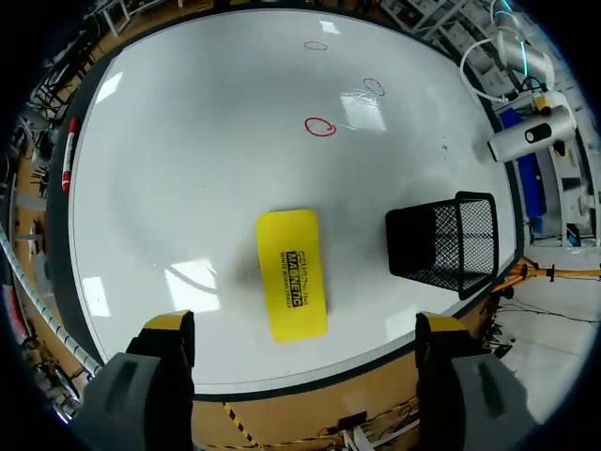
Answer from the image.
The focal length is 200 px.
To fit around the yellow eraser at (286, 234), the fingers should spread 5 cm.
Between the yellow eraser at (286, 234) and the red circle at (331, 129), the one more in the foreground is the yellow eraser.
